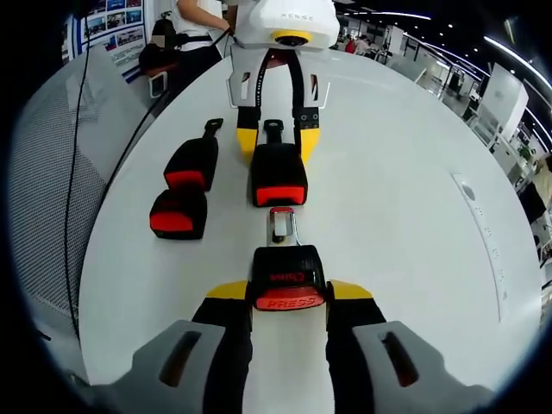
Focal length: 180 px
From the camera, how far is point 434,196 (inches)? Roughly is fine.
8 in
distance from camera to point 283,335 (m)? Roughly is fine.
0.11 m
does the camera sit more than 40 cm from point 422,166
nope
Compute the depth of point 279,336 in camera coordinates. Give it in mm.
108 mm
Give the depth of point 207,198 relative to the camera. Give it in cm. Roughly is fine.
18 cm
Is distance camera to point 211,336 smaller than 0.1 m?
yep
